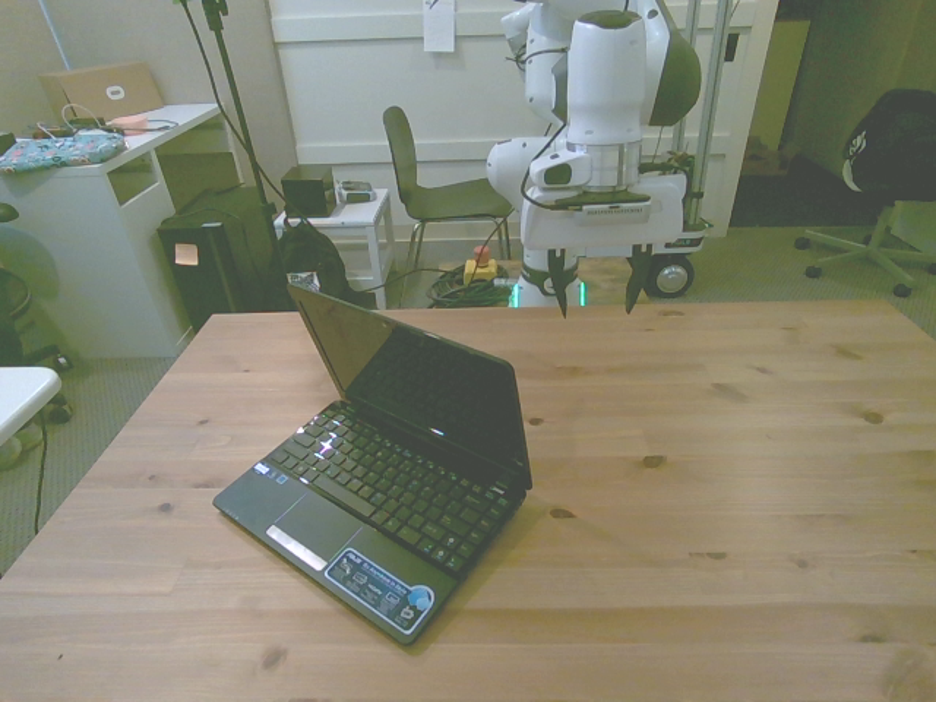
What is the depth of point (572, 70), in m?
0.621
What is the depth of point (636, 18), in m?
0.592
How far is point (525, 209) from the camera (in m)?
0.683
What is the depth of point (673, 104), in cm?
68.4
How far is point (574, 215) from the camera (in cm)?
69.2
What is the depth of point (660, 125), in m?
0.718
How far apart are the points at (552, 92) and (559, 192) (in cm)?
12.9
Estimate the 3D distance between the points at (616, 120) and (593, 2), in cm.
28.3
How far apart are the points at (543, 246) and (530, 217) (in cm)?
4.3
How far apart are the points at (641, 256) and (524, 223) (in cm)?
15.8
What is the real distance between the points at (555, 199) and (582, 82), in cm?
12.7
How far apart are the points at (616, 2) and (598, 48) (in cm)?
24.9
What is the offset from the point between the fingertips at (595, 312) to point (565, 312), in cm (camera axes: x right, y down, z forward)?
-4.3, 0.1, -1.2
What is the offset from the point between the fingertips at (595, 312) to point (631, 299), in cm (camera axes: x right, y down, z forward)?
4.1, -1.6, -2.2
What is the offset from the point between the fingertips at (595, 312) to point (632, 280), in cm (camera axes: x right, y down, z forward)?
3.9, -3.9, -3.4
